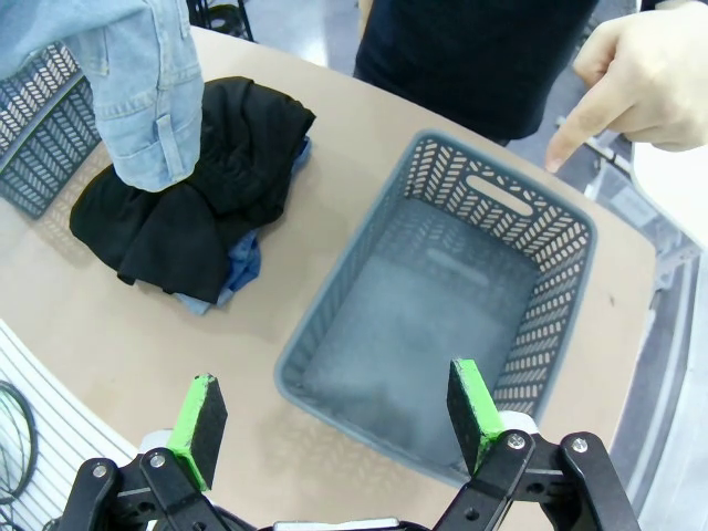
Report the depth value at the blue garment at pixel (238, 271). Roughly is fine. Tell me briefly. Roughly 44 centimeters from the viewpoint.
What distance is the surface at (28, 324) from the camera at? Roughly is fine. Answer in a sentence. That's 42 centimeters.
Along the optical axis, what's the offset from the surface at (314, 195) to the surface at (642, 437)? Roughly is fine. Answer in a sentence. Depth difference is 77 centimeters.
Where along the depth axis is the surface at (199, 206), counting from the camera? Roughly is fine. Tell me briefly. 41 centimeters or so.
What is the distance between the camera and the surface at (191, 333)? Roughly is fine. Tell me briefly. Looks like 44 centimeters.
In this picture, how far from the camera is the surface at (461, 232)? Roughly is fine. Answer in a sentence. That's 50 centimeters.
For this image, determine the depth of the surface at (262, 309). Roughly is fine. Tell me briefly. 45 centimeters or so.
